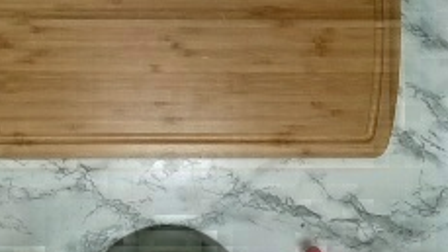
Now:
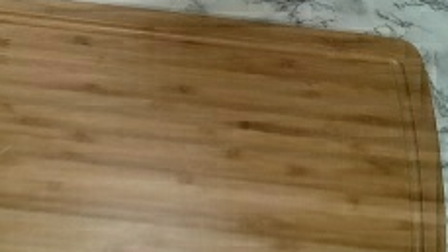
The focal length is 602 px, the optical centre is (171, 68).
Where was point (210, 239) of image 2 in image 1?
[231, 25]
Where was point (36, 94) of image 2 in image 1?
out of view
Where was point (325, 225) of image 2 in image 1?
[312, 7]
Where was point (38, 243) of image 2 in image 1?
[111, 40]
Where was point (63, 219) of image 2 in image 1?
[126, 22]
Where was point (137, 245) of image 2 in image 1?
[180, 34]
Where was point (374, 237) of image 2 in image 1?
[348, 12]
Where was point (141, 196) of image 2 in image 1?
[179, 1]
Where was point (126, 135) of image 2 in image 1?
out of view
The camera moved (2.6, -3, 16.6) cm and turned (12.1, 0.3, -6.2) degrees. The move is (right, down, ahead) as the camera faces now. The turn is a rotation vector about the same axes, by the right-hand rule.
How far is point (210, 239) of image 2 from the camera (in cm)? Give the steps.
Match in image 1: (231, 25)
Lens distortion: small
Corrected for the turn = (231, 25) rotated by (-12.1, -0.3, 6.2) degrees = (226, 159)
Shift in y = 159 − 239 = -80 px
Pixels from centre = 159 − 68 = 91 px
Depth = (focal length × move down − pixels from centre × move ahead) / shift = (602 × (-3) − 91 × 16.6) / (-80) = (-1806 − 1510.6) / (-80) = -3316.6 / (-80) = 41.5 cm
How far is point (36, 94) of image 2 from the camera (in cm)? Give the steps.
Match in image 1: out of view, so can't triangulate
Estimated depth ≈ 44.3 cm
